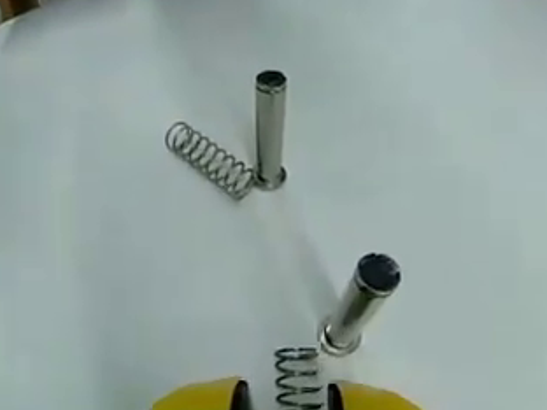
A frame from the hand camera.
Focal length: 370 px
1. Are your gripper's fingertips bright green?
No, the gripper parts at the bottom of the picture are yellow with black tips.
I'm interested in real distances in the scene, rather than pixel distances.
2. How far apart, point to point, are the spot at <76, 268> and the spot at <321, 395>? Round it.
Just about 0.12 m.
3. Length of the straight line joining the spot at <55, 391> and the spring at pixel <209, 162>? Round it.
Just about 0.13 m.
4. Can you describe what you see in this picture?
Two silvery metal pins with dark tops stand on a pale surface alongside two coil springs, with yellow and black gripper fingers on either side of the nearer spring.
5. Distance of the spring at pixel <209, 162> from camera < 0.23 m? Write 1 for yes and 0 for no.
1
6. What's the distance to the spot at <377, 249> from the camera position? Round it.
About 0.16 m from the camera.
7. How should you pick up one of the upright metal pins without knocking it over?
Come down with the fingers open on either side of its shaft, close gently, and lift straight up.
